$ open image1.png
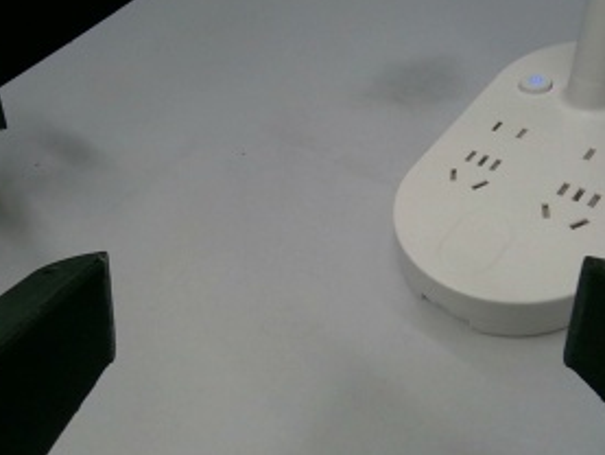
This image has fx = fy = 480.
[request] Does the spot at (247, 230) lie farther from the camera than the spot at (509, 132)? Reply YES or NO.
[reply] YES.
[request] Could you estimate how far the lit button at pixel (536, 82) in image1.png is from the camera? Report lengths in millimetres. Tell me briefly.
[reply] 245 millimetres.
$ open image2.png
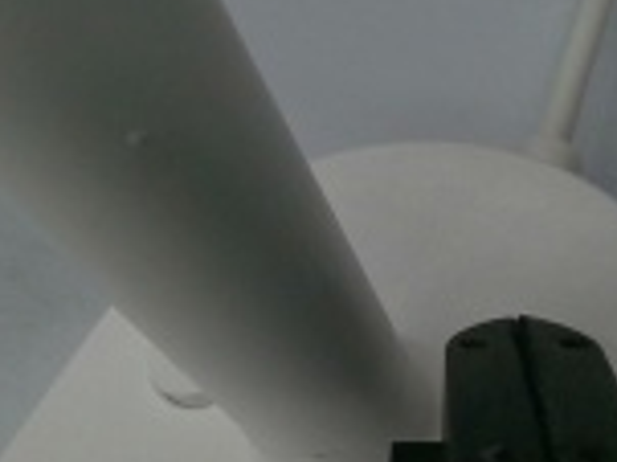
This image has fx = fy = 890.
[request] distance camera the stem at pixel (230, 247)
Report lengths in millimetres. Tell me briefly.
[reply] 72 millimetres or so.
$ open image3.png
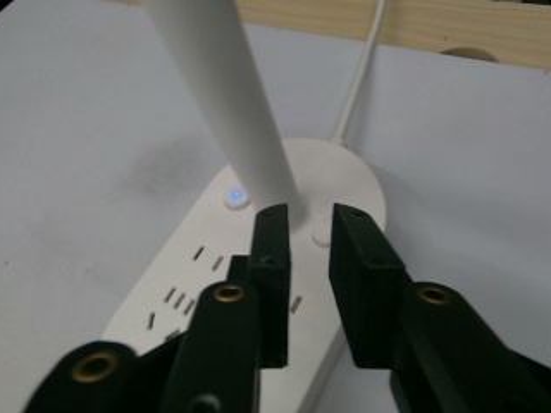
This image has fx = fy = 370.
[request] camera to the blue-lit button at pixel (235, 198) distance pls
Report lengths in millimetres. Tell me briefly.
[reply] Maybe 191 millimetres.
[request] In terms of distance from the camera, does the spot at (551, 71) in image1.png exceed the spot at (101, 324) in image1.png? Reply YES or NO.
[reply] YES.
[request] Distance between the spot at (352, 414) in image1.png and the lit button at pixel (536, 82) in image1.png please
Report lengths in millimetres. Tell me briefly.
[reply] The distance is about 187 millimetres.
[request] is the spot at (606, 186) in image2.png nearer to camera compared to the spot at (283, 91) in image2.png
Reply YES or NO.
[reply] YES.
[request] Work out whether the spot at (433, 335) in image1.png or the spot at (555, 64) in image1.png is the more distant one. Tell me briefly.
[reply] The spot at (555, 64) in image1.png lies farther out.
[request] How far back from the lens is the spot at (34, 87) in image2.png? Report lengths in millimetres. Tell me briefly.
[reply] I'd say 57 millimetres.
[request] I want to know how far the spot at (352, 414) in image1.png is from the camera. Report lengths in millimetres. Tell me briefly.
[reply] I'd estimate 200 millimetres.
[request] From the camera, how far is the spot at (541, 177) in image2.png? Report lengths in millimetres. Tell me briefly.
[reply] Roughly 133 millimetres from the viewpoint.
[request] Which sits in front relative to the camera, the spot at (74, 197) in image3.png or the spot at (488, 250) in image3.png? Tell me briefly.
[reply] The nearer one is the spot at (488, 250) in image3.png.
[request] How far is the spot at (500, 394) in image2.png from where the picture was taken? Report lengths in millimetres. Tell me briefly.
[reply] About 84 millimetres.
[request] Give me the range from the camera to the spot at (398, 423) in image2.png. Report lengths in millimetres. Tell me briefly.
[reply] Its depth is about 88 millimetres.
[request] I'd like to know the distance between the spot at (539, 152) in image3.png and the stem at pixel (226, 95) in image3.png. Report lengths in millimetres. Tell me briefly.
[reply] I'd say 179 millimetres.
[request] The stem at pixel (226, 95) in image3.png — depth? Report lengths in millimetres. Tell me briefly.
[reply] It's roughly 108 millimetres from the lens.
